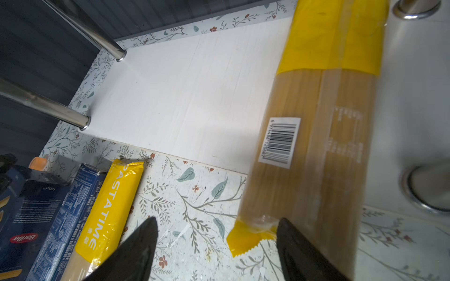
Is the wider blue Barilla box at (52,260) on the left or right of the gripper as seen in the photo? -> left
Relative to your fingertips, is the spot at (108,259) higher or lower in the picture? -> lower
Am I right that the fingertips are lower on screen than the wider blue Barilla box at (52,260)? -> no
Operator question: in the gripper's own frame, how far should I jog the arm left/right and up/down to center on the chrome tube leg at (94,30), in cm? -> left: 24.2 cm, up: 12.5 cm
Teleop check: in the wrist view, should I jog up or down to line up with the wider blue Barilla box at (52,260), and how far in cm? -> down: 19.5 cm
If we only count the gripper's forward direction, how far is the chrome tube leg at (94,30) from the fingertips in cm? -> 29.5 cm
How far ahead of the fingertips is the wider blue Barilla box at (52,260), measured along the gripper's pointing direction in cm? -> 8.3 cm
